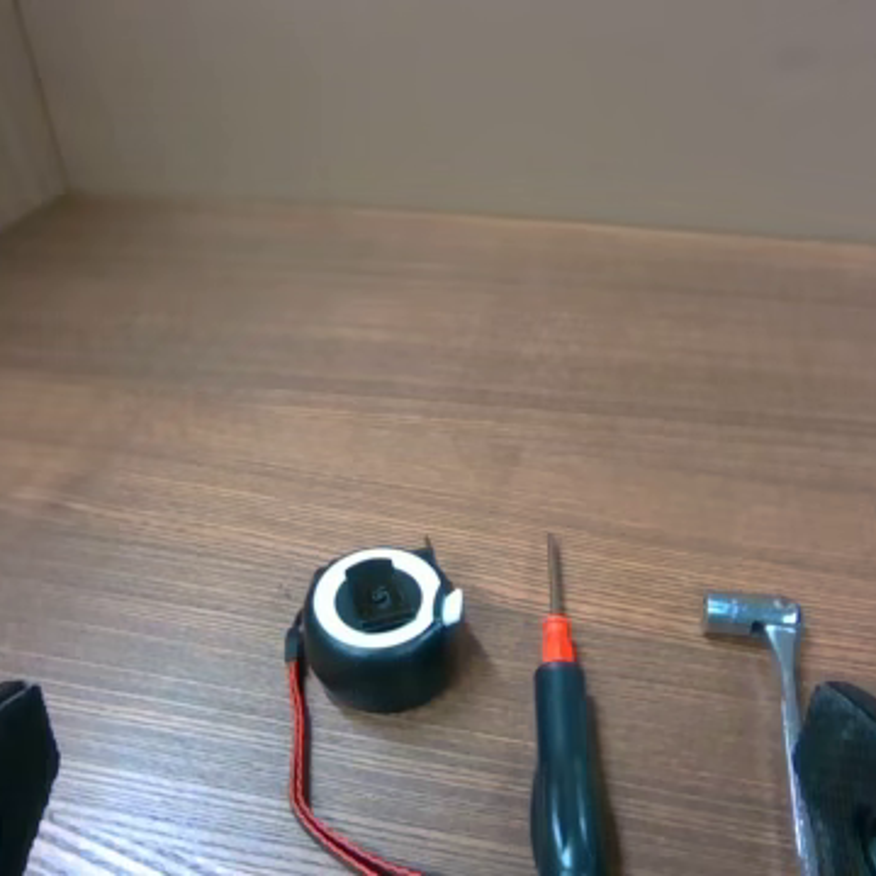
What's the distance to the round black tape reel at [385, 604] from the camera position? Approx. 273 millimetres
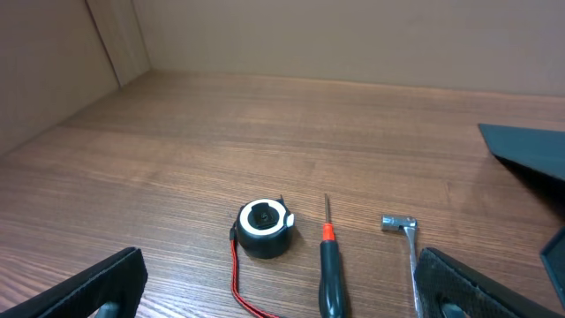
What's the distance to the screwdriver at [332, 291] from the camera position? Approx. 225 millimetres
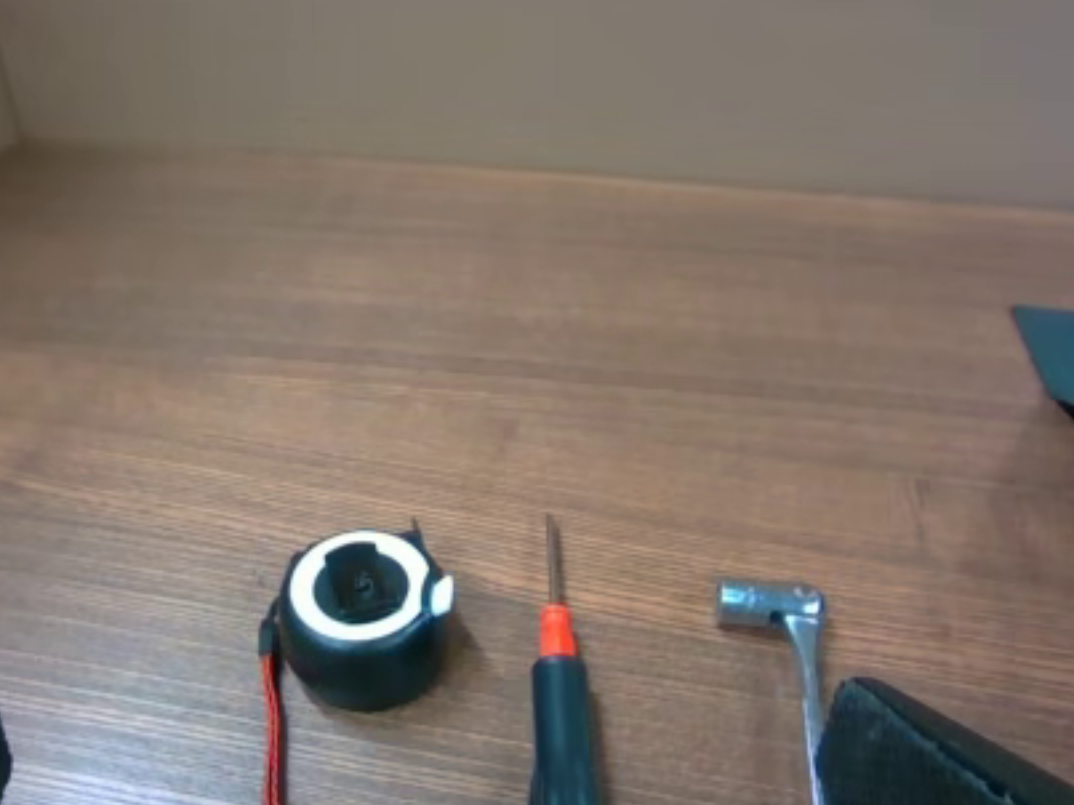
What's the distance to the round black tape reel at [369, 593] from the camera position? Approx. 273 millimetres
